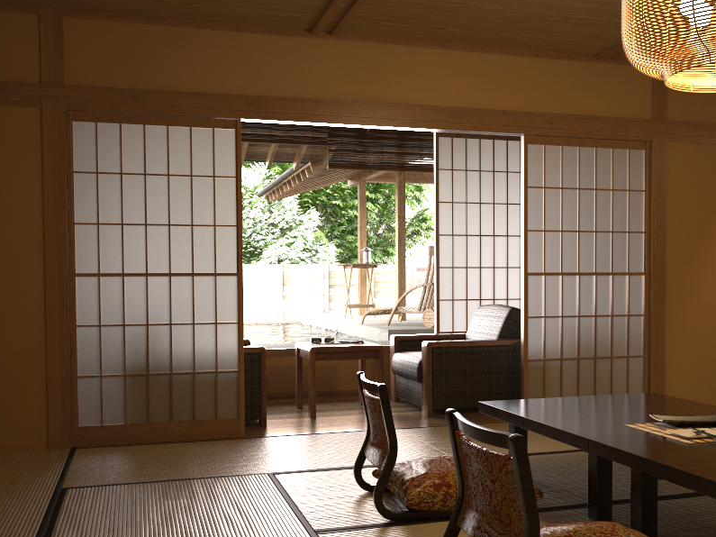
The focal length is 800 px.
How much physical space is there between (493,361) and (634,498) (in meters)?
2.88

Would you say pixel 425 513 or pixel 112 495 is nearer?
pixel 425 513

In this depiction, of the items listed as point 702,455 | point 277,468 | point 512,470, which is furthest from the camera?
point 277,468

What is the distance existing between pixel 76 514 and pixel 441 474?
1504 mm

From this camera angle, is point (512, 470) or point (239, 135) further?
point (239, 135)

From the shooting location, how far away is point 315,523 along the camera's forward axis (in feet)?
10.1

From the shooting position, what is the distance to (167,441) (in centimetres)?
476

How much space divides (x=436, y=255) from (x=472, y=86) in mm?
2018

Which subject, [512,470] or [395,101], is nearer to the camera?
[512,470]

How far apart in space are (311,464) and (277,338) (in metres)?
4.74

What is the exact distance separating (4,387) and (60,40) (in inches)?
78.1

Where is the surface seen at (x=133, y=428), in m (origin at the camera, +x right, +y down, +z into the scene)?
(-1.32, 0.94, 4.71)

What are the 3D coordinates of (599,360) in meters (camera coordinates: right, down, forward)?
(2.69, 1.03, 8.77)

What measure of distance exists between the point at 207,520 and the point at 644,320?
12.1ft

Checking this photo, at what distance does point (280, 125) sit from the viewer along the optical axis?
22.1 feet

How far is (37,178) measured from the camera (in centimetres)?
459

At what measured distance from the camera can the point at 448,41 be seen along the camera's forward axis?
5248 mm

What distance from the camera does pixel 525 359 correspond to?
5392 millimetres

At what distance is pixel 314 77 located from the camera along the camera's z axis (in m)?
5.03

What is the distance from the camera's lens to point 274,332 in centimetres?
1005

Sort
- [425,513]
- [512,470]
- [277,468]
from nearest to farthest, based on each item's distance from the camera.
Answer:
[512,470] < [425,513] < [277,468]

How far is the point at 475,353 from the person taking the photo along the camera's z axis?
566 cm

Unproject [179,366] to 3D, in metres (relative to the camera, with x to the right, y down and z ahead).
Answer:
(-1.67, 0.92, 7.48)
